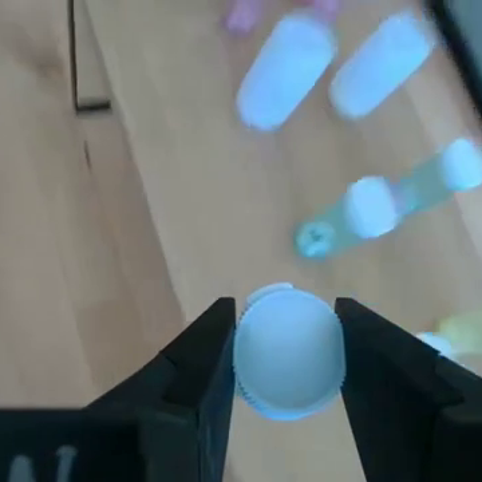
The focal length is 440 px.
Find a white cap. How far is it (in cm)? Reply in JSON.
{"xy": [287, 348], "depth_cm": 9.2}
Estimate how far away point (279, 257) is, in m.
0.240
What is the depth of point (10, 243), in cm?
33.1
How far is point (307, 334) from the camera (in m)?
0.093
